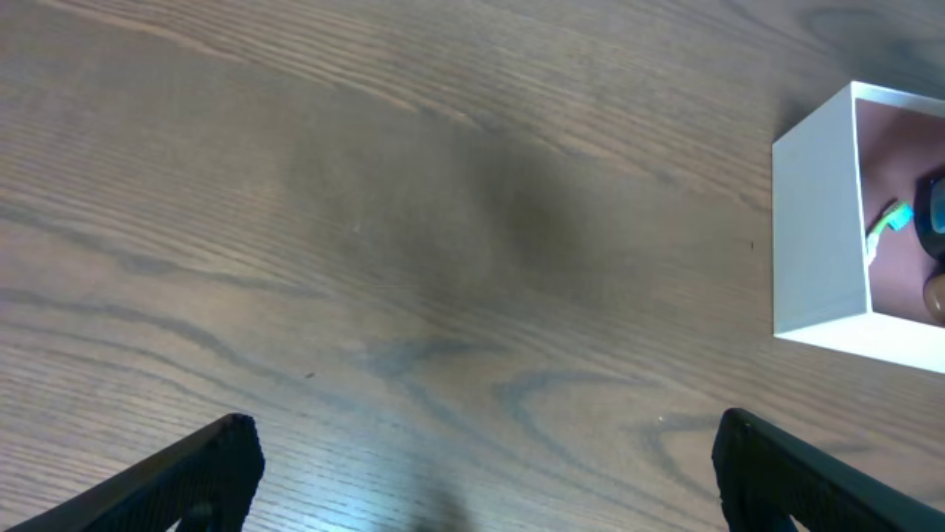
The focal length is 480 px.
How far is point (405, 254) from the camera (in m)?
0.382
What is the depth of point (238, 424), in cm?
8.9
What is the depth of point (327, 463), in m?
0.332
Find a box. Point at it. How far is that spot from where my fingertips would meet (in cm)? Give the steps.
Where the fingertips would meet: pixel (472, 436), depth ≈ 9.5 cm
Box: pixel (851, 160), depth ≈ 34.7 cm
Ahead = object depth - fingertip depth = 34.7 - 9.5 = 25.2 cm
Right of the fingertips ≈ 27.4 cm
Down from the fingertips ≈ -11.2 cm
Distance = √(ahead² + right² + down²) = √(25.2² + 27.4² + (-11.2)²) = 38.9 cm
